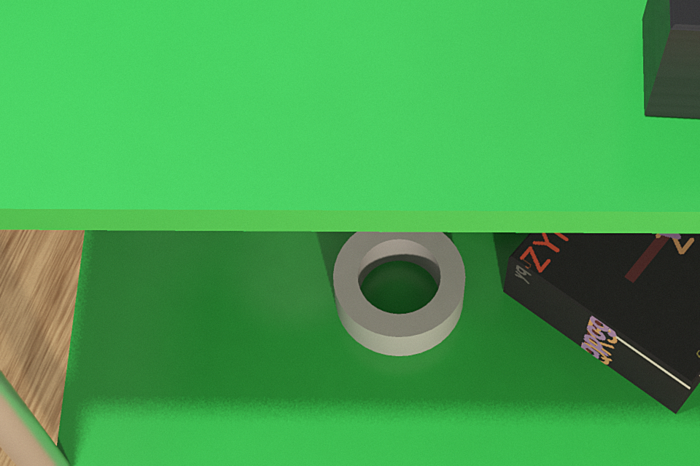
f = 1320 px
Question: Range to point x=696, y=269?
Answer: roughly 19.3 inches

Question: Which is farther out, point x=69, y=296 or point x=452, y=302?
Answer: point x=69, y=296

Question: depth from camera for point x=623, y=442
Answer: roughly 19.5 inches

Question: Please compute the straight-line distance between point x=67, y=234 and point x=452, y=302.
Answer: roughly 14.2 inches

